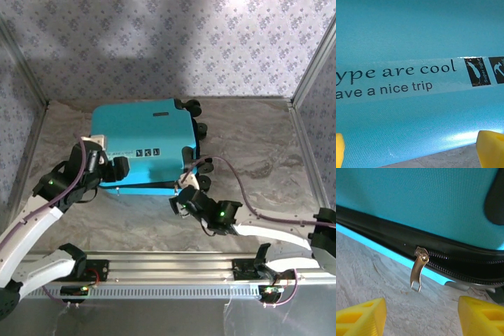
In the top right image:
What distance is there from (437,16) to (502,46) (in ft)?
0.246

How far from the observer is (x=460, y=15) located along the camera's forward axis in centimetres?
17.8

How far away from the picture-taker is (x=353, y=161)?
11.6cm

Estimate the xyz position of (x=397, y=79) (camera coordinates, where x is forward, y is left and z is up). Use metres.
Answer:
(0.142, 0.020, 0.004)

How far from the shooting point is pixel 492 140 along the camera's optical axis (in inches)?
3.17

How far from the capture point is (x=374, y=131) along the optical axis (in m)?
0.127

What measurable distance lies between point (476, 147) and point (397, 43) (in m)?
0.104

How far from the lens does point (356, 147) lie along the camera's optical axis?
0.392 feet

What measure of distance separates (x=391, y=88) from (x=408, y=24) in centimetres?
6.6

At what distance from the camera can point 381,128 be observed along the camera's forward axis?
0.424ft

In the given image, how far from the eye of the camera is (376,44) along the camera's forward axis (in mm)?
142

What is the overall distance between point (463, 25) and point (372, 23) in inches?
3.67

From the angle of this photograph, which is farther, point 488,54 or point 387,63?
point 488,54

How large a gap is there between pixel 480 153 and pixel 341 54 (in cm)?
12.0

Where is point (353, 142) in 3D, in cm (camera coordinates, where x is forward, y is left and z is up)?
(11.9, 4.9, -4.3)

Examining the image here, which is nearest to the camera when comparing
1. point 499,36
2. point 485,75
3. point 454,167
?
point 485,75

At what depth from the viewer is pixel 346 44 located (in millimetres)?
133

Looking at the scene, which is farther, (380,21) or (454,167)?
(454,167)

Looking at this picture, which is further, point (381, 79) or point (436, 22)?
point (436, 22)

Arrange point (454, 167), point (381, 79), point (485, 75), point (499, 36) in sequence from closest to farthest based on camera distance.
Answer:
1. point (381, 79)
2. point (485, 75)
3. point (499, 36)
4. point (454, 167)

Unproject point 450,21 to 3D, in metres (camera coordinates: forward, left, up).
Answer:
(0.173, -0.032, 0.065)

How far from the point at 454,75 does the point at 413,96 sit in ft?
0.135

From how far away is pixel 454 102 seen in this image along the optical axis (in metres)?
0.144
